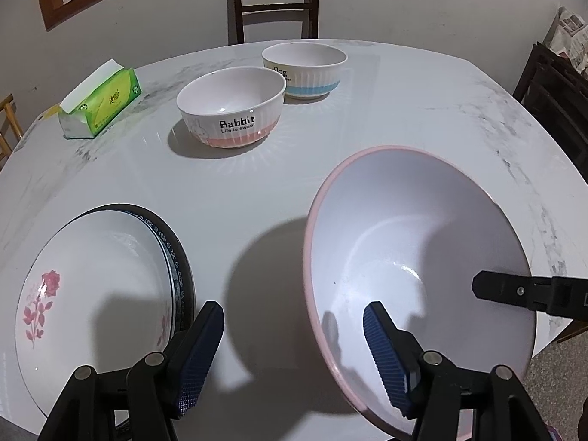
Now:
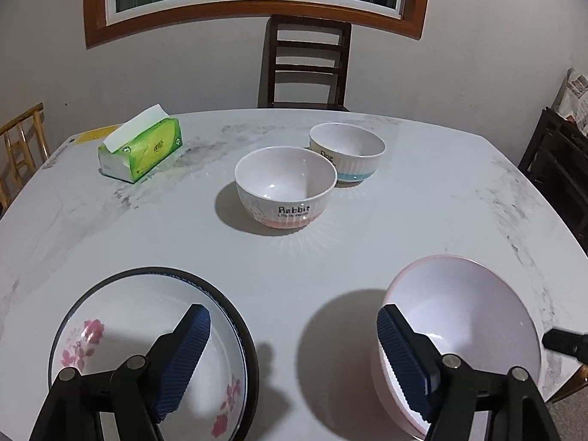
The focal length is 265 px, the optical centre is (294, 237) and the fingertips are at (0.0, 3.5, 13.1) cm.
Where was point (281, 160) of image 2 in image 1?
[228, 82]
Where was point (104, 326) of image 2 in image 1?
[59, 276]
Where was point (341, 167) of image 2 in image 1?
[297, 81]
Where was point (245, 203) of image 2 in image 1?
[189, 126]
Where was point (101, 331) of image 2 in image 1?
[57, 281]
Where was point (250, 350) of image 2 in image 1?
[185, 273]
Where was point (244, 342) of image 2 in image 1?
[180, 266]
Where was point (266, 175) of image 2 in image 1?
[213, 98]
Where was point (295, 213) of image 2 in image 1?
[239, 126]
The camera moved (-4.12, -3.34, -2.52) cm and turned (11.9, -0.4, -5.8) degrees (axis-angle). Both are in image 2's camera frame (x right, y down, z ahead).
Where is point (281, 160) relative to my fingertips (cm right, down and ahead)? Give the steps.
Match in image 1: (228, 82)
Lens distortion: too large to triangulate
Depth ~ 32.7 cm
Right of the camera ~ -1.6 cm
Down from the camera ~ -9.8 cm
Offset = (right, down, depth) - fingertips = (-1.6, -9.8, 32.7) - (0.0, 3.5, 13.1) = (-1.6, -13.3, 19.6) cm
Would closing now pinch that exact spot? no
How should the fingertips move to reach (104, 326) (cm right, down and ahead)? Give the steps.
Match in image 1: (59, 276)
Lens distortion: too large to triangulate
Depth ~ 18.1 cm
Right of the camera ~ -16.9 cm
Down from the camera ~ 7.9 cm
Offset = (right, down, depth) - fingertips = (-16.9, 7.9, 18.1) - (0.0, 3.5, 13.1) = (-16.9, 4.4, 5.0) cm
Would closing now pinch that exact spot? no
